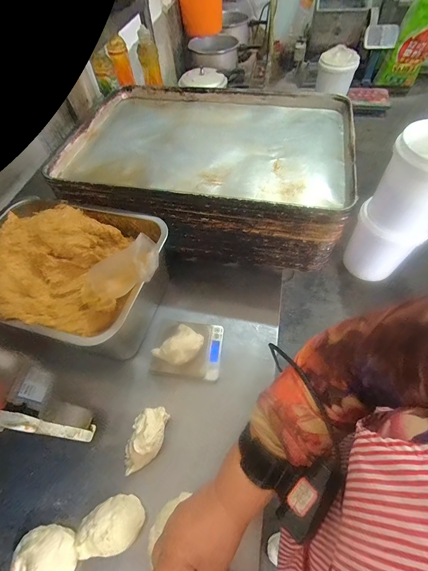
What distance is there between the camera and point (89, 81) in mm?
1131

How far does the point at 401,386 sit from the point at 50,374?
0.36m

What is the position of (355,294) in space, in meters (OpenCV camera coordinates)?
(0.764, 0.049, 1.503)

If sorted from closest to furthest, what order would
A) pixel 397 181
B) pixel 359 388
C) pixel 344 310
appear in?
pixel 359 388
pixel 397 181
pixel 344 310

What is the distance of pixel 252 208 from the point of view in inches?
19.00

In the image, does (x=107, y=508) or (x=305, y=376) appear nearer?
(x=305, y=376)

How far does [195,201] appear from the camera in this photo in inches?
19.81

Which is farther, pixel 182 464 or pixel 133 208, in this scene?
pixel 133 208

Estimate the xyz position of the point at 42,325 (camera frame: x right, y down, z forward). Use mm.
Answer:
(-257, 60, 418)

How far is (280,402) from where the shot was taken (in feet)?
0.94

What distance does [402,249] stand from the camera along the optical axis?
1362 millimetres

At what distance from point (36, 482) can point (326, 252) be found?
626mm

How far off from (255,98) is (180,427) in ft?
2.44

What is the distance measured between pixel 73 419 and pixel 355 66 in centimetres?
292.1

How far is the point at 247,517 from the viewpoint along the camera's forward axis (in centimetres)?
28.3

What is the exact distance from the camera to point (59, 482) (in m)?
0.43

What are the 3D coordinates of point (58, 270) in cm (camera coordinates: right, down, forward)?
(-26.3, -2.6, 47.3)

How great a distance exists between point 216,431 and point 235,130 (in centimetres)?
62.4

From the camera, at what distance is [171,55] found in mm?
1763

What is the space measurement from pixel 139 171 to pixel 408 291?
60.92 inches

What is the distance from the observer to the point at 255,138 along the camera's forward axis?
2.030 feet

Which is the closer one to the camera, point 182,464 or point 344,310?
point 182,464

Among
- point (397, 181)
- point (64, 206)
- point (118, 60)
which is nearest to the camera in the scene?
point (64, 206)
